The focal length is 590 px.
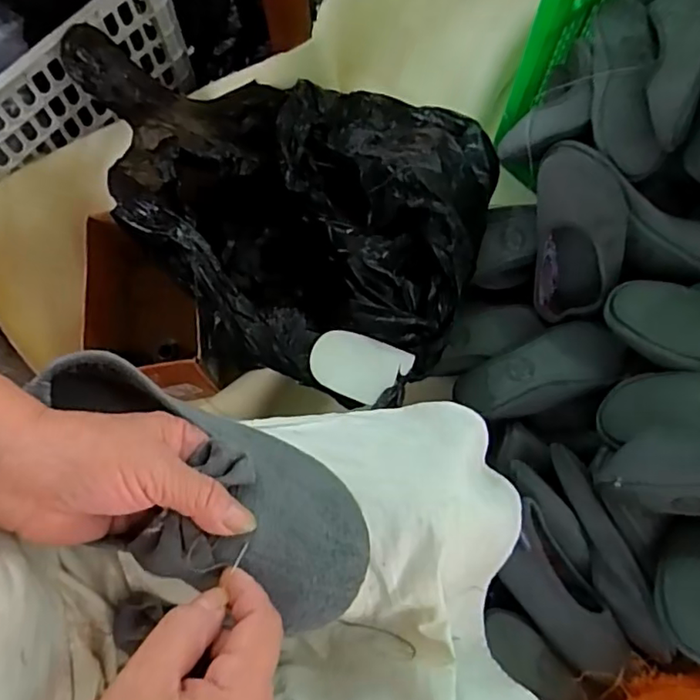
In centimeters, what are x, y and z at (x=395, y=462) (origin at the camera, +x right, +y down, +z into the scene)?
(3.0, 7.4, 38.9)

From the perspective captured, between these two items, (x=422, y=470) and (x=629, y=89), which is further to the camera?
(x=629, y=89)

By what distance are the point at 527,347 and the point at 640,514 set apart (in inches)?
8.90

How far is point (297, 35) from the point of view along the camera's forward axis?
30.37 inches

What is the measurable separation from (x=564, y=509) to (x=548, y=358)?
0.179 m

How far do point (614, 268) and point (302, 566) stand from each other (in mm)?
572

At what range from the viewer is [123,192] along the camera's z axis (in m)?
0.564

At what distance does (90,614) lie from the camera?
0.363 m

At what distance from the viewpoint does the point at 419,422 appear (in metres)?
0.432

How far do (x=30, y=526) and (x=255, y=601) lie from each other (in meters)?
0.114

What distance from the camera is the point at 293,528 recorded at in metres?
0.318

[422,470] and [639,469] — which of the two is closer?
[422,470]

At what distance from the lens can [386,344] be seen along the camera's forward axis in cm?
62.7

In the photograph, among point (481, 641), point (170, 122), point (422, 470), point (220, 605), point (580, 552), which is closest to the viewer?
point (220, 605)

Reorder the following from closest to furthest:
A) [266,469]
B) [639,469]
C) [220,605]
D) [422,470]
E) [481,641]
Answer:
[220,605]
[266,469]
[422,470]
[481,641]
[639,469]

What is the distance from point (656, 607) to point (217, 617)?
527mm

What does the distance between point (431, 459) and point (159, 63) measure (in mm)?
787

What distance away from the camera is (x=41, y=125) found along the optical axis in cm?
79.3

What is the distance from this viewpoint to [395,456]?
0.393 metres

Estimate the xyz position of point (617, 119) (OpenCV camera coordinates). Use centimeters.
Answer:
(32.2, -27.8, 71.1)

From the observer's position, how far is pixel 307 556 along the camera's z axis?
0.311 meters

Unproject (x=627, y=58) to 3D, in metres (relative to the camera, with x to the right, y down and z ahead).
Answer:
(0.337, -0.355, 0.717)

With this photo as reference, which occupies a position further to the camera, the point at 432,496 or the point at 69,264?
the point at 69,264
